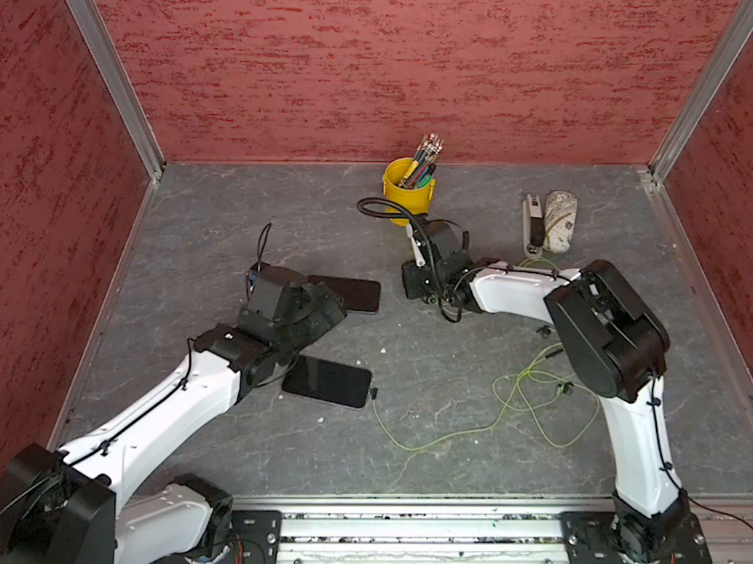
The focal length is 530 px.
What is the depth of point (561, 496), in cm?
81.7
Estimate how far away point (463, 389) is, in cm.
90.4
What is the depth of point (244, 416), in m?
0.87
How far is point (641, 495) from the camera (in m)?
0.64
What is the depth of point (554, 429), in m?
0.87
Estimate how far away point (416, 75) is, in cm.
106.8
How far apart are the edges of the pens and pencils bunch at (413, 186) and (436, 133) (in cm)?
11.5
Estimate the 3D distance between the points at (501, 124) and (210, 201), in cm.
67.2
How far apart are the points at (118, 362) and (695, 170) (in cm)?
122.7
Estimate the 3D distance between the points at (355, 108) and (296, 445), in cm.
67.8
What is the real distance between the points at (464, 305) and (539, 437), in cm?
27.0
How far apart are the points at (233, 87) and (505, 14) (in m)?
0.56
